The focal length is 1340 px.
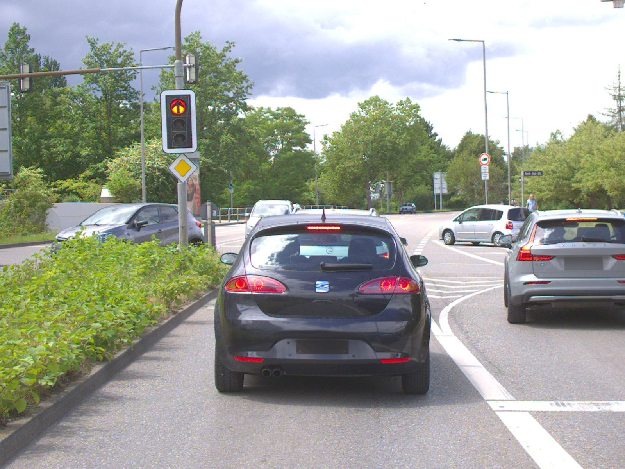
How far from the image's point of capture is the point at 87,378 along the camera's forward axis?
10.7 metres

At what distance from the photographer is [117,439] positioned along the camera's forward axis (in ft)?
28.8

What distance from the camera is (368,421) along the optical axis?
968 centimetres

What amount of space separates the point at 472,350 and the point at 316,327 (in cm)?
452

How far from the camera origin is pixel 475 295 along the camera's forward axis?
23.4m

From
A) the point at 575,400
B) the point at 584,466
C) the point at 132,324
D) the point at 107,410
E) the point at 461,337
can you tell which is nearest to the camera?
the point at 584,466

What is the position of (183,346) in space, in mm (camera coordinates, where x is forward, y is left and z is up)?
(14486, 1394, -1206)

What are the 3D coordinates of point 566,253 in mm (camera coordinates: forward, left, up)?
(16251, -3089, -229)

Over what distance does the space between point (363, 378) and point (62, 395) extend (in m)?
2.24

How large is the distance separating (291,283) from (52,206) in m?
64.5

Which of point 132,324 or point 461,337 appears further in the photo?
point 461,337

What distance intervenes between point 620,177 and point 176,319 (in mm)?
63546

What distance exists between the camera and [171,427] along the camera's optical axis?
30.8 feet

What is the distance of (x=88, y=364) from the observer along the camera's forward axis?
10400 millimetres

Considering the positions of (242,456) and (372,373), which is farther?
(372,373)

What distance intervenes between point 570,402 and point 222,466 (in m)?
3.61

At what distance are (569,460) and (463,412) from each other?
1859mm

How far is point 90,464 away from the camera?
7908 millimetres

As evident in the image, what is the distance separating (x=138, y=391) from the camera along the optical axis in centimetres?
1100

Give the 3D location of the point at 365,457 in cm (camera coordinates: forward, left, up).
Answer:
(823, -33, -136)

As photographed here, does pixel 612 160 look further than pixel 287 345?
Yes

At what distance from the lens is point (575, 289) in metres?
16.2

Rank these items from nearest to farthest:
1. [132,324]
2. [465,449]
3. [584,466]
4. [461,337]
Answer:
[584,466]
[465,449]
[132,324]
[461,337]
